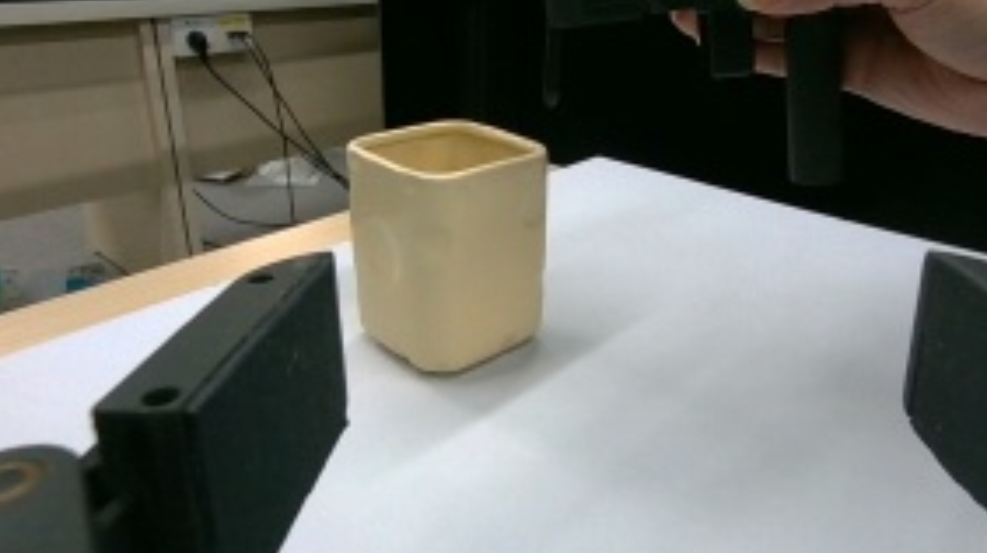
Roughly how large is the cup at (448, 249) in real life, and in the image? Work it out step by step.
Actual size ≈ 13.9 cm
Edge pixels: (448, 120), (448, 372)
Size in pixels = 372 − 120 = 252 px
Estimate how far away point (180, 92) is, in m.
1.56
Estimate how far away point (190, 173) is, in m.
1.62
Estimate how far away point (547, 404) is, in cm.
36.9
